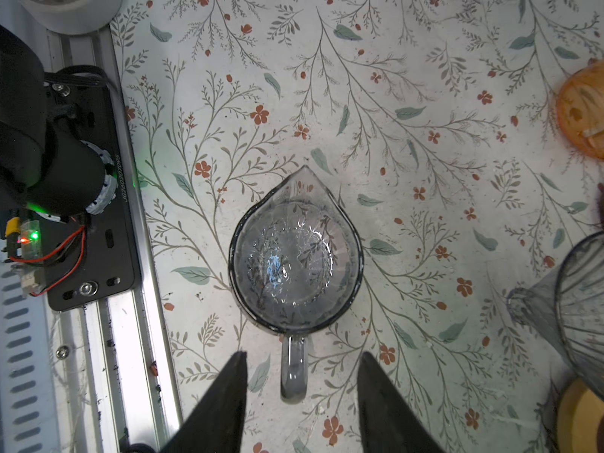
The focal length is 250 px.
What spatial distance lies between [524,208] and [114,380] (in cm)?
41.2

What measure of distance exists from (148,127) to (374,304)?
0.272 metres

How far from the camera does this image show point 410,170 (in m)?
0.260

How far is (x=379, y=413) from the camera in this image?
7.3 cm

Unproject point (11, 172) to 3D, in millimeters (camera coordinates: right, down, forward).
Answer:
(-156, -27, 136)

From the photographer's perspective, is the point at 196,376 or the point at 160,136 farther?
the point at 160,136

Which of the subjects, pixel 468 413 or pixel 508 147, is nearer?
pixel 468 413

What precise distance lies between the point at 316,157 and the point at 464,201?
0.158 meters

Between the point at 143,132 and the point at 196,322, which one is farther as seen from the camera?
the point at 143,132

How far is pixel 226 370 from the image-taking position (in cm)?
8.3

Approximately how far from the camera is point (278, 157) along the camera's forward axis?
254mm

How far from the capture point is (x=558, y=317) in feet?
0.522

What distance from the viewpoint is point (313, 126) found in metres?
0.261

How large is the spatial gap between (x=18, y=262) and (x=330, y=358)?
275 mm

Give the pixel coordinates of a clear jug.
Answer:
(295,259)

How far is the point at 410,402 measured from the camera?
223 mm

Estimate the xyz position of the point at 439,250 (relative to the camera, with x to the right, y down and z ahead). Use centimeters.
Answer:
(13.4, 2.1, 24.7)

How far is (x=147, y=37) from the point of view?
267 millimetres
